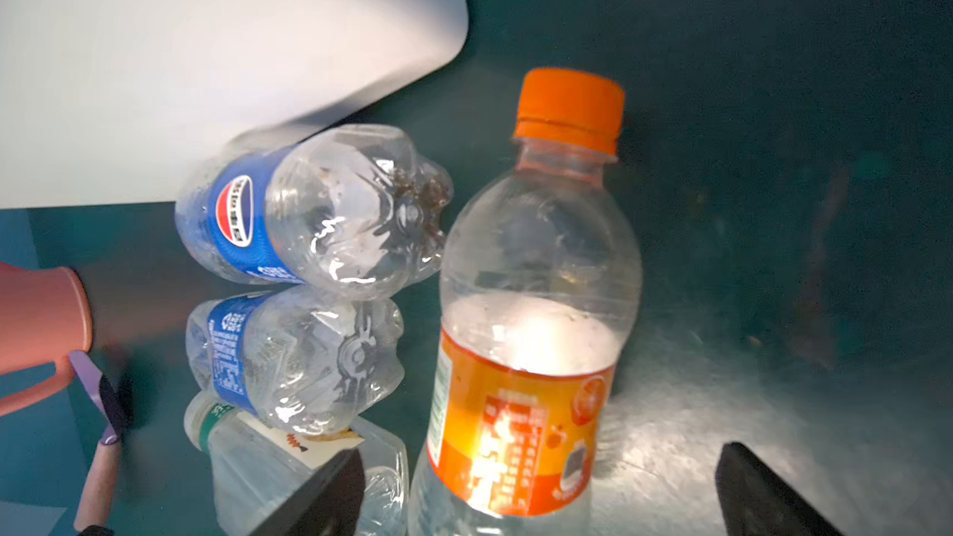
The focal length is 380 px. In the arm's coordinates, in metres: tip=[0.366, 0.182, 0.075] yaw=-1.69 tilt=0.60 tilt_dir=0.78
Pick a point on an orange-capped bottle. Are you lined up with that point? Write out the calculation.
Orange-capped bottle: pixel (529, 350)
Where the gripper would land if lowered straight down: (536, 452)
Gap right in the image ≈ -0.001 m
Gap up in the image ≈ 0.027 m
Image right, in the arm's axes = (cos(yaw), sin(yaw)) = (cos(-1.69), sin(-1.69)) = (-0.119, -0.993)
Image up, in the arm's axes = (-sin(yaw), cos(yaw)) = (0.993, -0.119)
Move = gap right · image right + gap up · image up = -0.001 · (-0.119, -0.993) + 0.027 · (0.993, -0.119) = (0.027, -0.002) m
New position = tip + move = (0.366, 0.182) + (0.027, -0.002) = (0.393, 0.180) m
Distance to move = √(0.027² + (-0.002)²) = 0.027 m
Lined up (within 0.02 m)? 0.027 ≥ 0.02, so no
